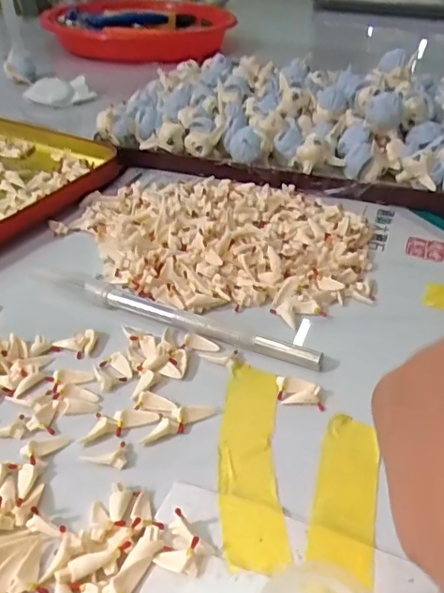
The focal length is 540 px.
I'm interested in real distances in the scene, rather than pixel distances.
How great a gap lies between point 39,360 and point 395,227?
0.217 meters

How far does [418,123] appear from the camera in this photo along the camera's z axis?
0.382 meters

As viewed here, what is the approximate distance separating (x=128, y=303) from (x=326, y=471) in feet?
0.402

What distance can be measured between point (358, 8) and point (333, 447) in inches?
34.17

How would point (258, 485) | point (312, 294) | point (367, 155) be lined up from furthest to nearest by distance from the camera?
point (367, 155)
point (312, 294)
point (258, 485)

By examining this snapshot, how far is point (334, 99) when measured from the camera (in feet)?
1.312

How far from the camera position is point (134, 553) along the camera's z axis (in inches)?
6.01

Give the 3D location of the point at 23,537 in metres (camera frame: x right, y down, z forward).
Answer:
(-0.060, 0.073, 0.161)

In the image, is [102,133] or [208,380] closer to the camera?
[208,380]

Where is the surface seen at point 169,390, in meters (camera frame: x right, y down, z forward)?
(-0.021, 0.038, 0.218)

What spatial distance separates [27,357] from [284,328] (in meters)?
0.112

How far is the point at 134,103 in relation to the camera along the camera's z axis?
42.6 cm

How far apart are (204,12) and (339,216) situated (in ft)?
1.767

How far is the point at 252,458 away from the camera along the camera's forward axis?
0.612 ft

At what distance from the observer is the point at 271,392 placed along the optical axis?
0.708 ft

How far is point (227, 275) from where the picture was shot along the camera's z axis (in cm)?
27.6

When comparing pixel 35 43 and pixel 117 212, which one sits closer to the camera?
pixel 117 212

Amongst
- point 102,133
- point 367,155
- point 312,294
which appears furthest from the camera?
point 102,133

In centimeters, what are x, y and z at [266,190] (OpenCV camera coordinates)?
(2.8, -6.6, 35.1)

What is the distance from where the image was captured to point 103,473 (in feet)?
0.603

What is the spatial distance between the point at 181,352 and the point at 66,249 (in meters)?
0.113

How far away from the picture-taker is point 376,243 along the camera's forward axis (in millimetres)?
315

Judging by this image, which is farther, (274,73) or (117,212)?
(274,73)
